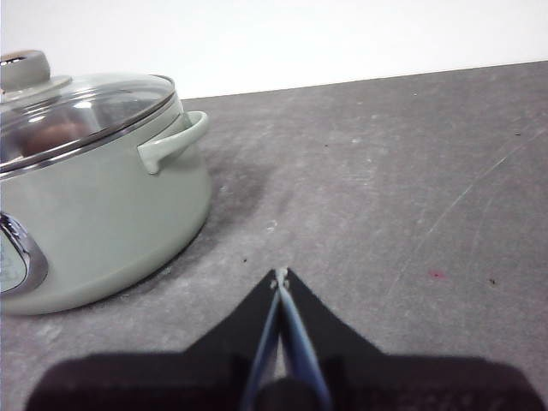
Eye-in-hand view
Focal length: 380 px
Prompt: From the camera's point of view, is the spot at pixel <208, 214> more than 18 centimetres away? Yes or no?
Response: Yes

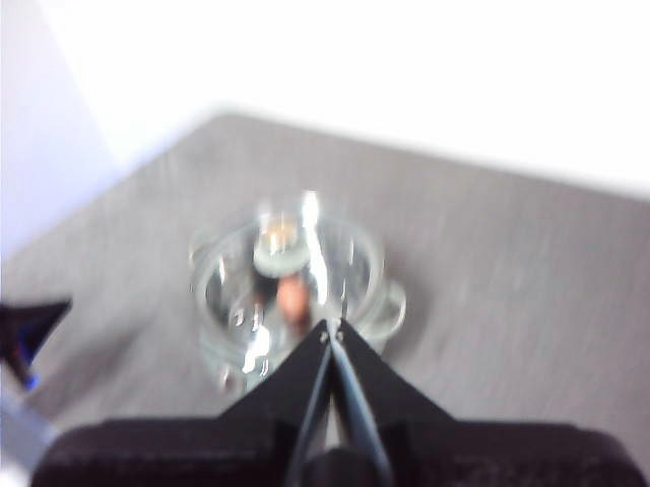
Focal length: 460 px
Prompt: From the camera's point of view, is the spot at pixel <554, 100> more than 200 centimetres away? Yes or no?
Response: No

